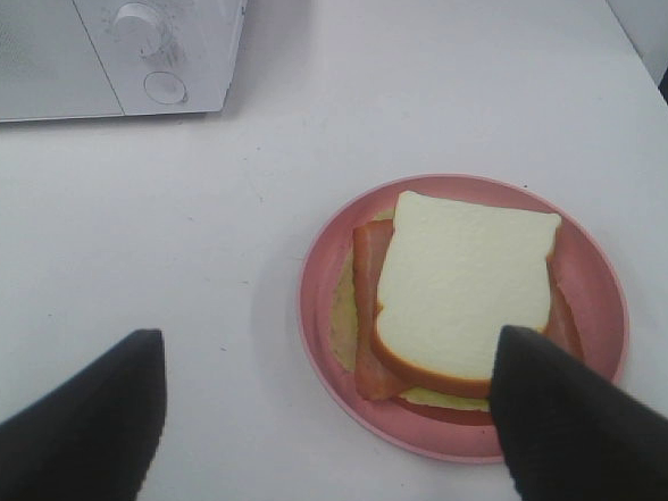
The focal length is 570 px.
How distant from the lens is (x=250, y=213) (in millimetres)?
465

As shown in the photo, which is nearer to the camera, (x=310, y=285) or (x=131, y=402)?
(x=131, y=402)

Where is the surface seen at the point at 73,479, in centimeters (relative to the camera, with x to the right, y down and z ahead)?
(-3.6, 3.2, 8.1)

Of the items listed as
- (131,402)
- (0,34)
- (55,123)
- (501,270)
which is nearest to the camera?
(131,402)

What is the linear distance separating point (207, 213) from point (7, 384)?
0.18 metres

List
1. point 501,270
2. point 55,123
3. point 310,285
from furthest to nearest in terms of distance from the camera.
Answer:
point 55,123 > point 310,285 > point 501,270

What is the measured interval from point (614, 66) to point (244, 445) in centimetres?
48.7

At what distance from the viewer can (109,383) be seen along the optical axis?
0.304ft

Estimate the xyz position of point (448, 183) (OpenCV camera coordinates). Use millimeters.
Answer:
(87, -51, 433)

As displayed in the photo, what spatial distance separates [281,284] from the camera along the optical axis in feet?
1.38

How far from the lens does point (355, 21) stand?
2.055ft

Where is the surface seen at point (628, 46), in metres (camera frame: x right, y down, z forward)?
(0.297, -0.207, 0.571)

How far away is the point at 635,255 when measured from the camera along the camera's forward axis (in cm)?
42.1

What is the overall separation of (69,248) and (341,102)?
0.27 meters

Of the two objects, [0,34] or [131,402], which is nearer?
[131,402]

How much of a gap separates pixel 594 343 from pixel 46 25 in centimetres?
46.9

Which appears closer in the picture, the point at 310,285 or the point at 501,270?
the point at 501,270

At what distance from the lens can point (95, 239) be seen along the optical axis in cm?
45.9

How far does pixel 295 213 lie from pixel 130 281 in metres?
0.14

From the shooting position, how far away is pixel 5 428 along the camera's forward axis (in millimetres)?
80

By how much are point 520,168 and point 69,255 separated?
374 mm

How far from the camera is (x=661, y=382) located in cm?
36.4

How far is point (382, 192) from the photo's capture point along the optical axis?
427mm
